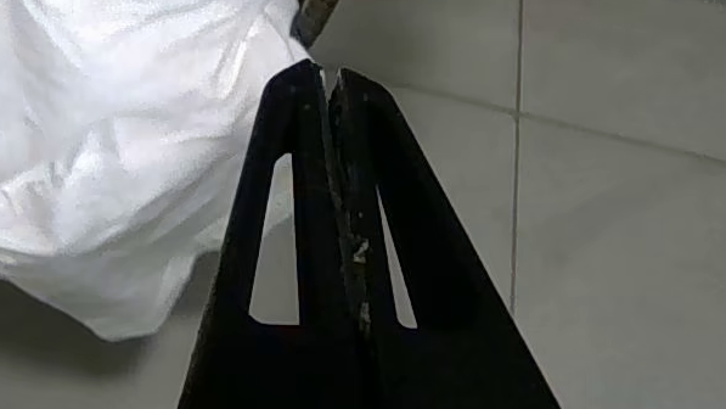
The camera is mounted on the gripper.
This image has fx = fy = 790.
[request] From the camera, how far is point (x=654, y=264), in cm?
[reply] 82.0 cm.
[request] depth of point (x=524, y=134)
Report lengths in cm.
[reply] 84.5 cm.
[request] Depth of point (x=141, y=309) from the viewer, in cm?
[reply] 46.0 cm.
[request] Please determine whether point (x=94, y=399) is closer to the camera than point (x=133, y=111). Answer yes or no.
[reply] No.
